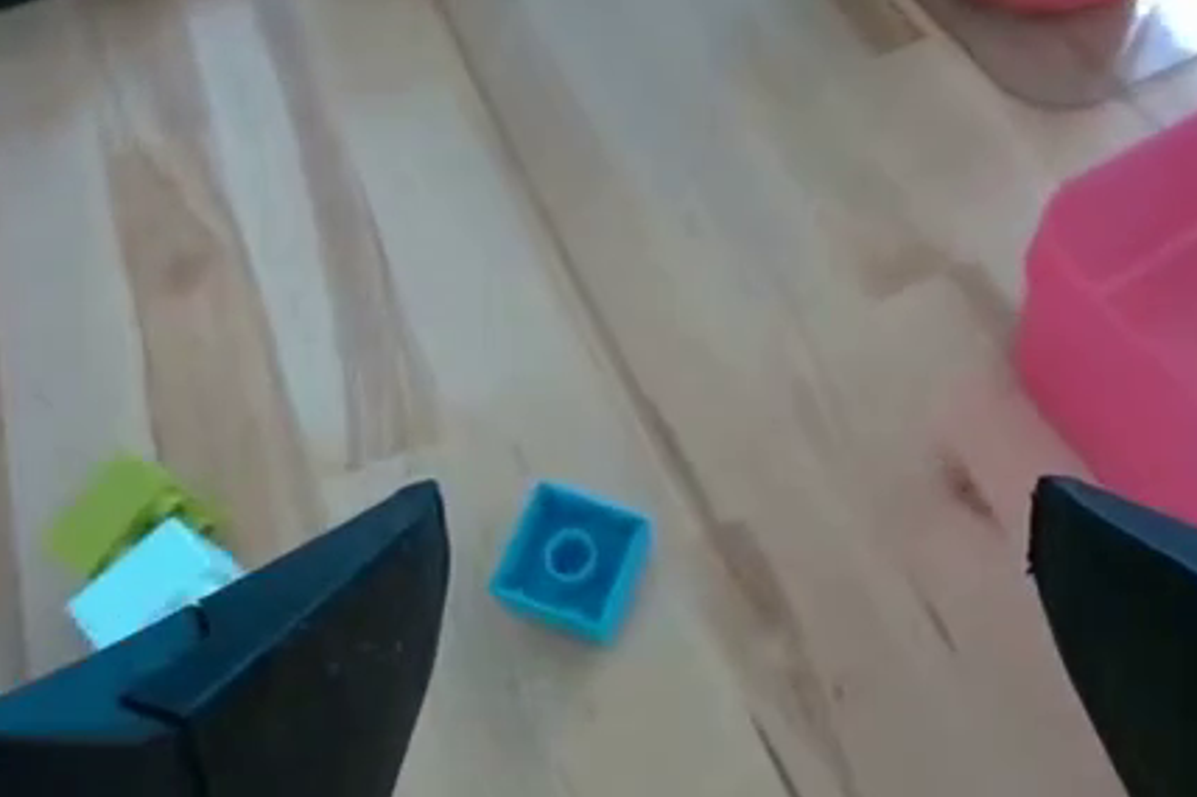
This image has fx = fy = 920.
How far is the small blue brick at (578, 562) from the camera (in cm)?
24.0
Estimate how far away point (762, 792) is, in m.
0.225
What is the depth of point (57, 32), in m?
0.382
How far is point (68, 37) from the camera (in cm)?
38.0
